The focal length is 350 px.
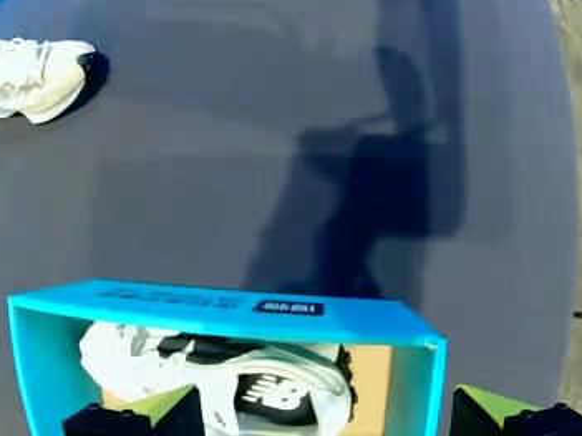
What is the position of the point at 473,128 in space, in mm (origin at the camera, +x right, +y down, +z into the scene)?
(200, -106, 347)

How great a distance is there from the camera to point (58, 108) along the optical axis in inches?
15.16

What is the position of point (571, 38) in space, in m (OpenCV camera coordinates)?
(1.258, -0.906, 1.089)

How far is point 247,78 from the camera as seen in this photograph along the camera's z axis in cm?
37.6

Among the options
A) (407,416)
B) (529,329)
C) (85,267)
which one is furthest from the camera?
(85,267)

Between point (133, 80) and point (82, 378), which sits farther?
point (133, 80)

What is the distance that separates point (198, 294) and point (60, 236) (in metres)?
0.23

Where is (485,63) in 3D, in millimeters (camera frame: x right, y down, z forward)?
(227, -196, 351)

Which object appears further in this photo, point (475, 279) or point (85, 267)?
point (85, 267)

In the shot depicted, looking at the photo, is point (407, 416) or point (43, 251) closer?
point (407, 416)

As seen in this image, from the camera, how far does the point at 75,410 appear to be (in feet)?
1.01

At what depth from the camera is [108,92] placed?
0.40 metres

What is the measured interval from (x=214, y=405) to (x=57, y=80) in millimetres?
415

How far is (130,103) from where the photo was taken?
0.39 m

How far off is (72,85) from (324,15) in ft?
1.06

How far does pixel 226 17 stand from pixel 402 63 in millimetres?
222

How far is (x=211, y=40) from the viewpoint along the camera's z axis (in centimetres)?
38.6

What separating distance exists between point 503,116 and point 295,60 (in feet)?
0.81

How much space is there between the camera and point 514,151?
340 mm

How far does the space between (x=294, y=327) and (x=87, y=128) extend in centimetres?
37.7

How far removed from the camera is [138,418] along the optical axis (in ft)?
0.24

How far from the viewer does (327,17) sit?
14.69 inches

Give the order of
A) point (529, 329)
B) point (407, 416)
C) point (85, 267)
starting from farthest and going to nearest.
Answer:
point (85, 267) > point (529, 329) > point (407, 416)
